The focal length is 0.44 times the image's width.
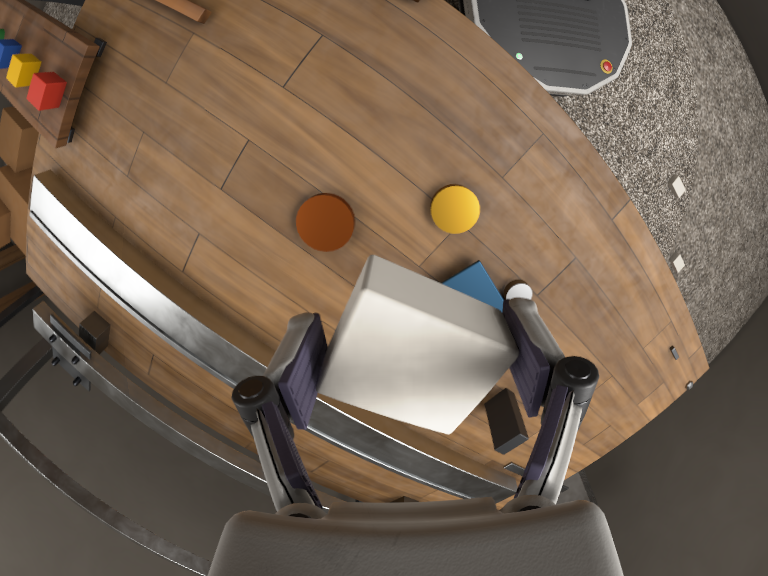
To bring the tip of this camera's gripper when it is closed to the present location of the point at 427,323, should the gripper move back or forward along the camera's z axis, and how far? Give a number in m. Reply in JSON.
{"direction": "back", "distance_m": 0.031}

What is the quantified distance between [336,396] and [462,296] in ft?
0.202

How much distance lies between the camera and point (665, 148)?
3.314ft

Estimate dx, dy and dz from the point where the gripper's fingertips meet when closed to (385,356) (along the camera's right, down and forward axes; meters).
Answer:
(-0.011, 0.002, -0.024)

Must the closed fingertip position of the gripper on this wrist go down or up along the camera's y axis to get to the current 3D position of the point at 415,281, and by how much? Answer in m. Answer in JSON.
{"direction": "up", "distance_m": 0.024}

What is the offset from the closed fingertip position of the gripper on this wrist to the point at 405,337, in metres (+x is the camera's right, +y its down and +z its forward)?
(-0.005, -0.005, -0.028)

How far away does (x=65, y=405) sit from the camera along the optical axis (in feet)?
3.969

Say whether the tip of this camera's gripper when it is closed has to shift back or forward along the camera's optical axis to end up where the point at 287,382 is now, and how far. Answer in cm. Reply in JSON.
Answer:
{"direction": "back", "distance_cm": 3.3}

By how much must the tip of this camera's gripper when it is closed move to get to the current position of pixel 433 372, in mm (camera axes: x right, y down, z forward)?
(5, 8, -22)

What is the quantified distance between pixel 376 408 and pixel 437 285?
5.3cm

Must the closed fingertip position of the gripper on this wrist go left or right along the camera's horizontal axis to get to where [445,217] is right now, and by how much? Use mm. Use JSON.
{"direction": "right", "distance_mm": 72}

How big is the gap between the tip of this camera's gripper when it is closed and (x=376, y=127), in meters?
0.361

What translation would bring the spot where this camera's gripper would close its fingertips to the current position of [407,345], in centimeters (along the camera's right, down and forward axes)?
(-0.4, -0.3, -2.7)

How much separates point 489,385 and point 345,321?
0.057 meters

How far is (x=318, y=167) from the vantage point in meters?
0.437

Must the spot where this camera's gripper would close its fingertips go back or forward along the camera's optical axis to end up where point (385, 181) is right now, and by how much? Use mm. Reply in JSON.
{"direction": "forward", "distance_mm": 308}

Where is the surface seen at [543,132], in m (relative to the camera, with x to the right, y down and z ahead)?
(0.221, -0.216, 0.393)

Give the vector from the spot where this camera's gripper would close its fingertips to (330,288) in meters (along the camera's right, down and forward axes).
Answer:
(-0.097, -0.021, 0.391)

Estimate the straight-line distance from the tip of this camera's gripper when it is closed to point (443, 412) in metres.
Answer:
0.032

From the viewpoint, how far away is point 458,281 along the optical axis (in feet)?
1.575
